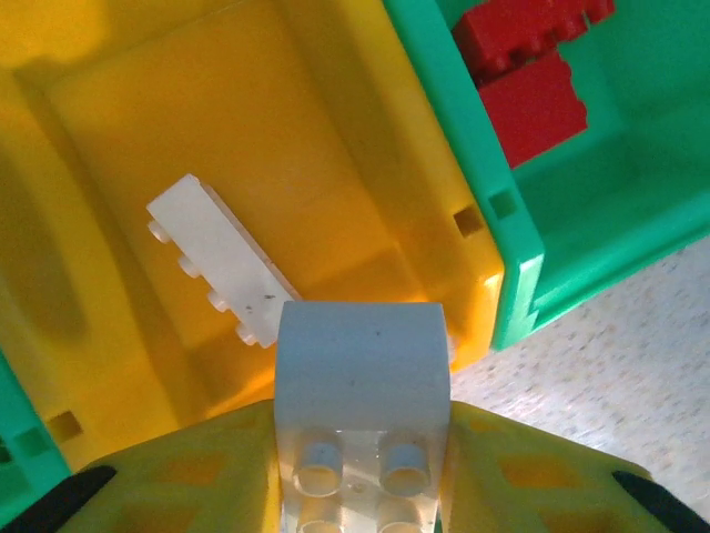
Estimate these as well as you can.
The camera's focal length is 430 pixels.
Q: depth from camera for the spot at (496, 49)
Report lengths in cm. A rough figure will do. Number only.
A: 15
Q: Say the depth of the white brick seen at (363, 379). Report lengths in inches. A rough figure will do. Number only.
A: 3
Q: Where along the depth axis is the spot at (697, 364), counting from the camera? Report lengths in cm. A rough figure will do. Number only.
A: 21
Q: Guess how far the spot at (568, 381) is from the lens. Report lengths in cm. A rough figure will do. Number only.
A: 21
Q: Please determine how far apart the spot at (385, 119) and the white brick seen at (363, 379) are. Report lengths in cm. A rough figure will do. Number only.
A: 8
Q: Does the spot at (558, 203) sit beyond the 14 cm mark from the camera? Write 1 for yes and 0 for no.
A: 1
